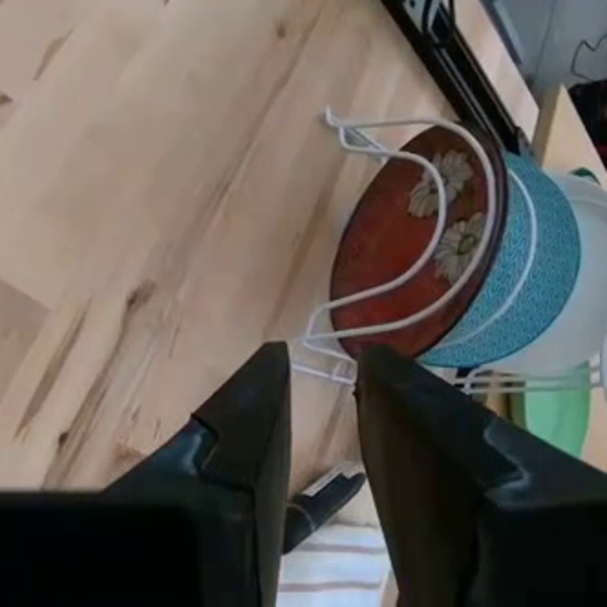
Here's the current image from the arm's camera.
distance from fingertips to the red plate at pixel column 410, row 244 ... 0.409 meters
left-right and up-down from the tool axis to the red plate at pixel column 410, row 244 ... right by 0.114 meters, then down by 0.094 meters
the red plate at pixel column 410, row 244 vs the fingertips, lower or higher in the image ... higher
